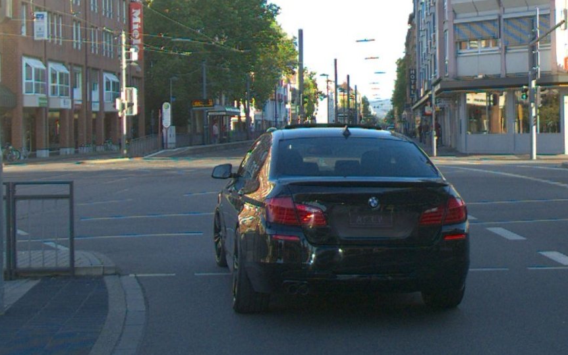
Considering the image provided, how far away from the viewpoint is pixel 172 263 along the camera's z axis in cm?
1186

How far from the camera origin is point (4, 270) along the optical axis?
10.9 metres

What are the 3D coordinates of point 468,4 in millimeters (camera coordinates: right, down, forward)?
(9582, -8546, 54324)

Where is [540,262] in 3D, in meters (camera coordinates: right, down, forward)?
(2.81, 0.90, 11.54)

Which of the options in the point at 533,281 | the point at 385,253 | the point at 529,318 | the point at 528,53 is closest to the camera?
the point at 385,253

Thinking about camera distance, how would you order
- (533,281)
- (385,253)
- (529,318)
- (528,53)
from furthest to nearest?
(528,53) > (533,281) > (529,318) > (385,253)

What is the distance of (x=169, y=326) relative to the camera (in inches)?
317

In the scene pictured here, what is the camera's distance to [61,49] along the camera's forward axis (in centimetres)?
7923

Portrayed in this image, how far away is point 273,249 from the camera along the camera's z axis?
7744mm

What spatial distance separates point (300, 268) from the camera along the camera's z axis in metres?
7.53

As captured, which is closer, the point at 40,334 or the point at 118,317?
the point at 40,334

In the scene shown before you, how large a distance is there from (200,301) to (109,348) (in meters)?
1.93

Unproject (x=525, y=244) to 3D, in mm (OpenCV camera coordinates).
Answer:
(3015, 809, 13162)

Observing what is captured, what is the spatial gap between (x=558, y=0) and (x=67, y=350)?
4634cm

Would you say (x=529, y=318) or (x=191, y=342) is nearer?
(x=191, y=342)

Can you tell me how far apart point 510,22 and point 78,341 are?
156ft

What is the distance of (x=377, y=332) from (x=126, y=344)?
1.73 meters

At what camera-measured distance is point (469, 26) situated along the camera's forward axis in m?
54.5

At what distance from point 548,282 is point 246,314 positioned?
326 cm

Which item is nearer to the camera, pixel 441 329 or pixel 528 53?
pixel 441 329

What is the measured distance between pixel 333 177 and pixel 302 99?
50.3m

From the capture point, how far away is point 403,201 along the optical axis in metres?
7.67

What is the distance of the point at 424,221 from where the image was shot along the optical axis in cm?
767
